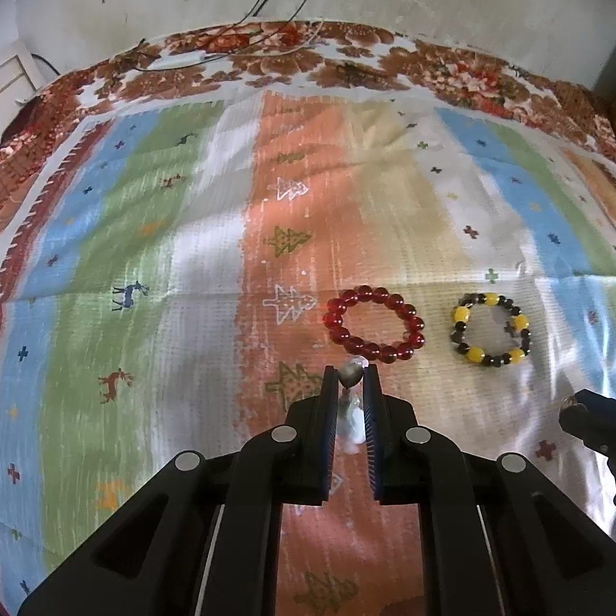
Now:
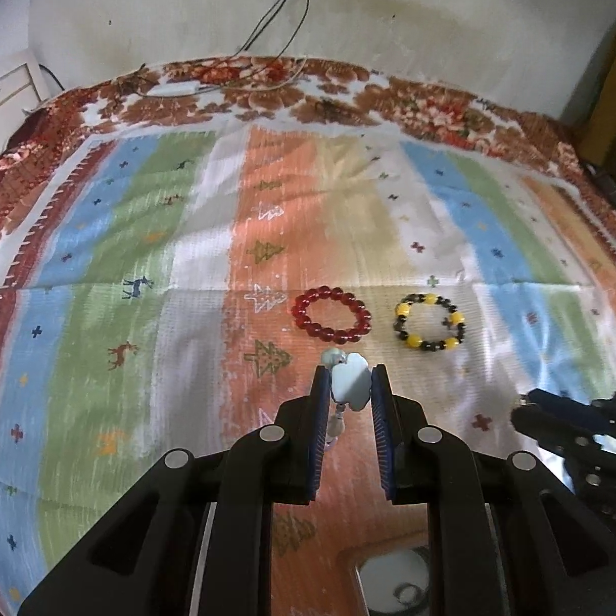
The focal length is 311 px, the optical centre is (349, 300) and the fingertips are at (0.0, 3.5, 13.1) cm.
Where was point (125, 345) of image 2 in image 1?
[117, 373]
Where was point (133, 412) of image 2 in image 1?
[132, 457]
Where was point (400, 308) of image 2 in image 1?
[458, 312]
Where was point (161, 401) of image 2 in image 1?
[165, 446]
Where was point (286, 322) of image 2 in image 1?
[318, 335]
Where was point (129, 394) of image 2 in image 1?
[126, 436]
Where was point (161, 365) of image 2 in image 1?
[162, 399]
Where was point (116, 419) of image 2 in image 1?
[114, 465]
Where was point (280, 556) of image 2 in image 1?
out of view
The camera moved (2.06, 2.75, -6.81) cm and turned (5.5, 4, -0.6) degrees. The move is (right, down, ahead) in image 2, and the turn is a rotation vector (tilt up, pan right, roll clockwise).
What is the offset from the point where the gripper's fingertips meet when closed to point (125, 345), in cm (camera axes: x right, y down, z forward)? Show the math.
Match in image 1: (117, 373)
Lens distortion: too large to triangulate
Depth by eye: about 23.2 cm
Right of the camera: about -20.8 cm
Down from the camera: about 4.1 cm
From the fingertips = (right, down, depth) - fingertips = (-20.8, 4.1, 23.2) - (0.0, 3.5, 13.1) = (-20.8, 0.6, 10.1) cm
Between the fingers? no
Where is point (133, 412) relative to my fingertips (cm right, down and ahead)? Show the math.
Match in image 1: (132, 457)
Lens distortion: too large to triangulate
Depth by eye: about 20.0 cm
Right of the camera: about -18.0 cm
Down from the camera: about 9.2 cm
From the fingertips = (right, down, depth) - fingertips = (-18.0, 9.2, 20.0) - (0.0, 3.5, 13.1) = (-18.0, 5.7, 6.9) cm
Between the fingers? no
